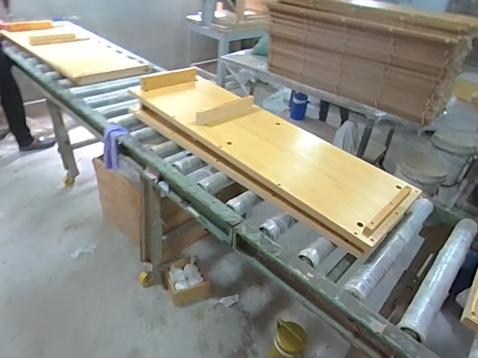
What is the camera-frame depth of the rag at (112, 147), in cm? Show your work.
Opposite edges: (118, 125), (106, 168)
Physical span parallel to the image plane ≈ 19.5 cm
Span in the image = √((118 - 106)² + (168 - 125)²) = 45 px
Focal length ≈ 330 px
Depth = focal length · physical span / span in the image = 330 · 19.5 / 45 = 143.0 cm
